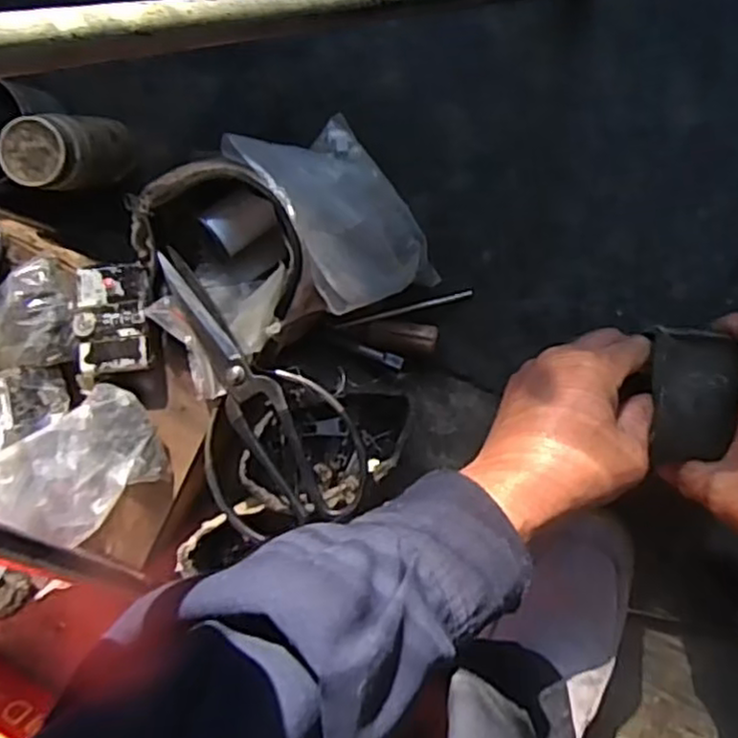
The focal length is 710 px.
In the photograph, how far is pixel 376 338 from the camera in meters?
0.511

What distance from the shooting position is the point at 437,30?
0.469m

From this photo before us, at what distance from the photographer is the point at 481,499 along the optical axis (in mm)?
363

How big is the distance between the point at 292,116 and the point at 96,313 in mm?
188

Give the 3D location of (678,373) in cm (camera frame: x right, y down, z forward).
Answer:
(18.2, 0.1, 40.9)

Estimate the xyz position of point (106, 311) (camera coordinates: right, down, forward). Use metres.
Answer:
(-0.169, -0.040, 0.471)

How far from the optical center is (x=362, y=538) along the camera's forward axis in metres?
0.337

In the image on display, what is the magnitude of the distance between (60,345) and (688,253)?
42.7 centimetres

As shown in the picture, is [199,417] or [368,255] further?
[199,417]

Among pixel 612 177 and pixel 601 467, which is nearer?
pixel 601 467

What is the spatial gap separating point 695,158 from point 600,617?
12.21 inches

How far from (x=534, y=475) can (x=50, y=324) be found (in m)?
0.321

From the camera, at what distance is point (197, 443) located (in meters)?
0.505

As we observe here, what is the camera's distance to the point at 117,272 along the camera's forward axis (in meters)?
0.472

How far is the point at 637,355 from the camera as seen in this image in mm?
401

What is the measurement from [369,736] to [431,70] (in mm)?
399

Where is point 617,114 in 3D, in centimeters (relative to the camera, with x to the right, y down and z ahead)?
(17.3, -17.7, 46.0)

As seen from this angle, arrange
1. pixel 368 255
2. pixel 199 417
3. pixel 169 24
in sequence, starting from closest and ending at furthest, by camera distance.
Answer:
pixel 169 24
pixel 368 255
pixel 199 417

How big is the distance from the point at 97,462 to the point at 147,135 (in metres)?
0.247

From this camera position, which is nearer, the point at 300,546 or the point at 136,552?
the point at 300,546

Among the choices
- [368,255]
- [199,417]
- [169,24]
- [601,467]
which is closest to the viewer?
[169,24]

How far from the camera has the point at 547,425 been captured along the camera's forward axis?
1.258 ft

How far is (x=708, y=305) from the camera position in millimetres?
471
